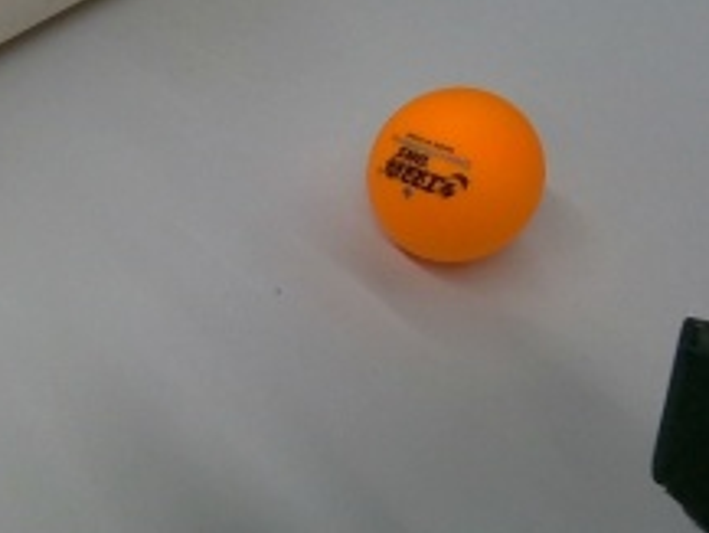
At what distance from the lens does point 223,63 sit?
0.23 meters

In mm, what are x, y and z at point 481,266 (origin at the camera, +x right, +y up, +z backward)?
(30, 0, -184)

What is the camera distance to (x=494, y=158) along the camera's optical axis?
15.6cm

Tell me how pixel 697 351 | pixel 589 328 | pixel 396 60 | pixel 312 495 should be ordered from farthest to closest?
pixel 396 60 → pixel 589 328 → pixel 312 495 → pixel 697 351

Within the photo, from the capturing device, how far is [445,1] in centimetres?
24.9

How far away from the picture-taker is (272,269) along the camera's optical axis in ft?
0.58

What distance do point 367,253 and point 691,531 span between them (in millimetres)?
89

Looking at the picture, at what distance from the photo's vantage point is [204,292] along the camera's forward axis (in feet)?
0.57

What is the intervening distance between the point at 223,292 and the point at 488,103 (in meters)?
0.07

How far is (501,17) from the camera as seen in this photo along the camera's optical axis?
24.5 centimetres

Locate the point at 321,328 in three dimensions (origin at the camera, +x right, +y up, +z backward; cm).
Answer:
(-0.8, -1.5, -16.9)

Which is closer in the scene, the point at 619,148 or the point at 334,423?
the point at 334,423

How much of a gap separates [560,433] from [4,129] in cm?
17.3

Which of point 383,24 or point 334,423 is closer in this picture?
point 334,423

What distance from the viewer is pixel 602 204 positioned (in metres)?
0.20

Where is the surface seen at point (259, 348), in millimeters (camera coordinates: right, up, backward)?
(-23, -19, -164)

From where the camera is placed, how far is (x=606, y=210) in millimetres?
197

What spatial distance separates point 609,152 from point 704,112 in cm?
3.4

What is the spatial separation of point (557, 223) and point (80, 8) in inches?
6.82

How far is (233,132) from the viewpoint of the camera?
0.678 ft

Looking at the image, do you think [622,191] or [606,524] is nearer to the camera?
[606,524]

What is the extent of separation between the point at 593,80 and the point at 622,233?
0.06m

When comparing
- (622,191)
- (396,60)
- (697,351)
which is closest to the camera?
(697,351)
